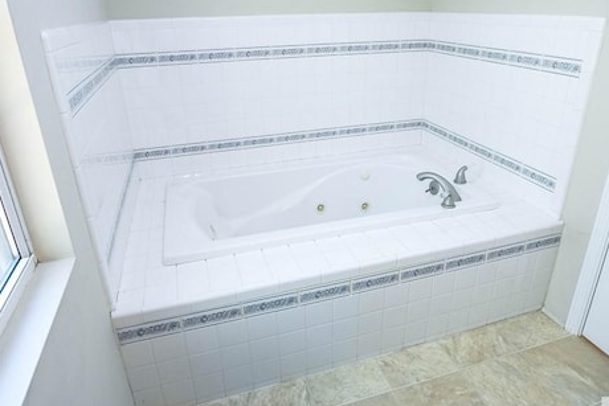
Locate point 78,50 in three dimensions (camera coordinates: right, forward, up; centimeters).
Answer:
(-71, 127, 48)

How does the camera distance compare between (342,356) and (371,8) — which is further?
(371,8)

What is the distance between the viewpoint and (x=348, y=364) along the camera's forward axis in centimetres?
170

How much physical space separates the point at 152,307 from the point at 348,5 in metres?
1.80

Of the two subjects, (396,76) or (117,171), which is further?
(396,76)

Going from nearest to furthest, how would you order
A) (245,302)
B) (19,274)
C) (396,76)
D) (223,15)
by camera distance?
(19,274)
(245,302)
(223,15)
(396,76)

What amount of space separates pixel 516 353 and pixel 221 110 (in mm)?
1821

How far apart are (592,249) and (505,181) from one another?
19.7 inches

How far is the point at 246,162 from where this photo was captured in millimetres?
2403

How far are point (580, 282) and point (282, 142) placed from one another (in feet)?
5.28

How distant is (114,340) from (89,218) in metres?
0.42

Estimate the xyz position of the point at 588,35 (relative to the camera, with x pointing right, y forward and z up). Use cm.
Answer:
(106, 146, 63)

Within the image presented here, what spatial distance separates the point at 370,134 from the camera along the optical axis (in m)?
2.54

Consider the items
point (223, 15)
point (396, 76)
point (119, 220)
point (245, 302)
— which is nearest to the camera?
point (245, 302)

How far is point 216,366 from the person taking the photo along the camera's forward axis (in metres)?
1.52

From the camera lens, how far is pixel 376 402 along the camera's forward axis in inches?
61.4

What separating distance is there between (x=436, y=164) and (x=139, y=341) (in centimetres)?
180

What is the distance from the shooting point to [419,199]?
2358mm

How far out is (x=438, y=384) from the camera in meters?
1.62

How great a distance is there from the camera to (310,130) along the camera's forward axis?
2.42m

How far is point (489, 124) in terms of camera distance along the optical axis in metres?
2.06

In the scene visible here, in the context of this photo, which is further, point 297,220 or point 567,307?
point 297,220

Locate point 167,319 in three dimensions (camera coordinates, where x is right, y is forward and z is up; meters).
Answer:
(-0.44, 1.37, -0.37)
